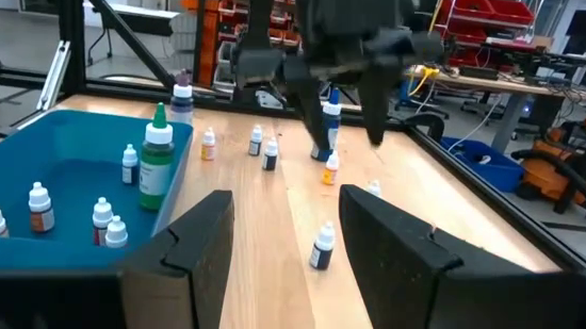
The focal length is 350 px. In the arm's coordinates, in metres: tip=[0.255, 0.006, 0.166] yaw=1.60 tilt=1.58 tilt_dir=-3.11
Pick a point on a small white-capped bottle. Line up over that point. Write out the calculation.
Small white-capped bottle: at (41, 201)
Spot straight below the gripper: below the picture
Offset right in the picture ≈ -0.191 m
Offset up in the picture ≈ 0.177 m
Picture right, in the arm's axes = (cos(yaw), sin(yaw)) = (cos(1.60), sin(1.60)) = (-0.029, 1.000)
Picture up, in the arm's axes = (-sin(yaw), cos(yaw)) = (-1.000, -0.029)
Move = offset right × picture right + offset up × picture up = -0.191 × (-0.029, 1.000) + 0.177 × (-1.000, -0.029) = (-0.171, -0.196) m
Goal = tip + move = (0.255, 0.006) + (-0.171, -0.196) = (0.084, -0.190) m
Length of the move = √((-0.171)² + (-0.196)²) = 0.260 m
Lined up already (within 0.02 m)? 0.260 ≥ 0.02, so no
